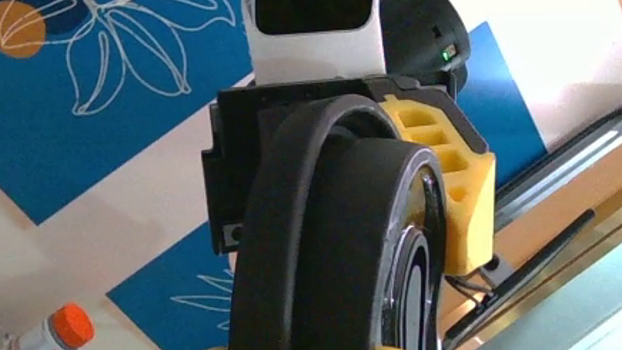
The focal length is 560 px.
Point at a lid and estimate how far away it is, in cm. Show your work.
Pixel: (72, 325)
Endpoints: (61, 309), (84, 343)
Apparent size = √((84 − 61)² + (343 − 309)²) = 41 px
True size ≈ 4.8 cm
Depth = focal length × true size ÷ apparent size = 560 × 4.8 ÷ 41 = 65.6 cm
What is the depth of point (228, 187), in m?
0.206
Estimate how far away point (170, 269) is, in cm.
73.7
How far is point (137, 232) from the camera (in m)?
0.708
